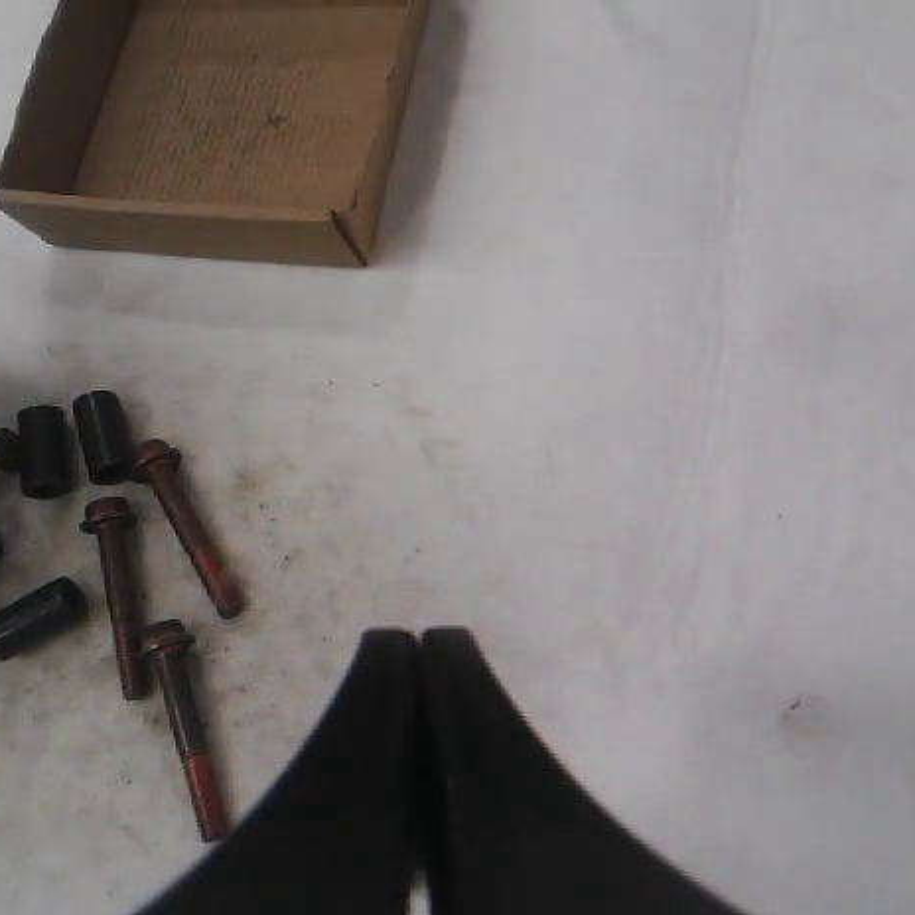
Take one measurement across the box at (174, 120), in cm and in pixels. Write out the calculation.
Physical size ~ 16.5 cm
Opposite edges: (16, 110), (398, 135)
Size in the image = sqrt((398 - 16)**2 + (135 - 110)**2) = 383 px
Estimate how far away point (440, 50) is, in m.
0.411
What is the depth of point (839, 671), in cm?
29.7
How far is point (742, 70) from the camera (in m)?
0.373
